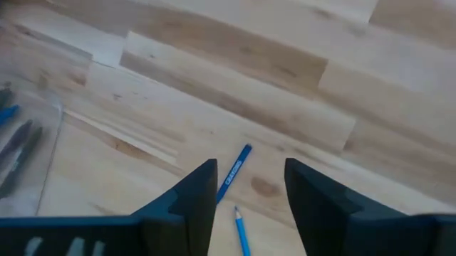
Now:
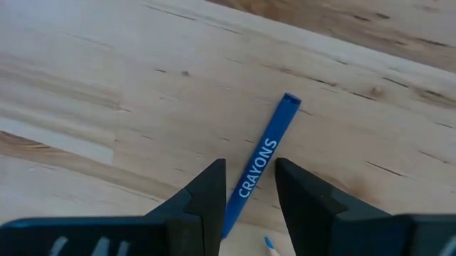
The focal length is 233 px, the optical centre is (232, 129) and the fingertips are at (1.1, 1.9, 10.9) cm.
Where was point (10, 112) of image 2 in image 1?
[136, 137]
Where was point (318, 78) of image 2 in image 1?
[259, 140]
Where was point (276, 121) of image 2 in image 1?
[242, 154]
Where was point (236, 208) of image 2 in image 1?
[223, 190]
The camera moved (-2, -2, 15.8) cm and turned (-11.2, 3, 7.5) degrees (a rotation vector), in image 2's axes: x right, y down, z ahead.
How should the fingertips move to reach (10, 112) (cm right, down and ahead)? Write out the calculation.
Same point in image 1: (136, 137)
Lens distortion: small
Corrected for the turn = (136, 137) rotated by (11.2, -3, -7.5) degrees = (120, 105)
Shift in x = 120 − 10 = 110 px
Pixels from centre = 120 − 232 = -112 px
Depth = (focal length × move right − pixels from centre × move ahead) ÷ shift = (233 × (-2) − (-112) × 15.8) ÷ 110 = (-466 − (-1769.6)) ÷ 110 = 1303.6 ÷ 110 = 11.9 cm
Right of the camera ≈ -11.5 cm
Down from the camera ≈ -0.9 cm
Offset = (right, down, depth) − fingertips = (-11.5, -0.9, 11.9) − (1.1, 1.9, 10.9) = (-12.6, -2.8, 1.0) cm
Between the fingers? no
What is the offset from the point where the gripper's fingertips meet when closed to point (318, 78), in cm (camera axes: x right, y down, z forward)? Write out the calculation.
Same point in image 1: (259, 140)
Lens distortion: small
Corrected for the turn = (259, 140) rotated by (11.2, -3, -7.5) degrees = (245, 92)
Shift in x = 245 − 318 = -73 px
Pixels from centre = 245 − 232 = 13 px
Depth = (focal length × move right − pixels from centre × move ahead) ÷ shift = (233 × (-2) − 13 × 15.8) ÷ (-73) = (-466 − 205.4) ÷ (-73) = -671.4 ÷ (-73) = 9.2 cm
Right of the camera = (x − centre x) × depth ÷ focal length = (318 − 232) × 9.2 ÷ 233 = 3.4 cm
Down from the camera = (y − centre y) × depth ÷ focal length = (78 − 129) × 9.2 ÷ 233 = -2.0 cm
Offset = (right, down, depth) − fingertips = (3.4, -2.0, 9.2) − (1.1, 1.9, 10.9) = (2.3, -3.9, -1.7) cm
Between the fingers? no
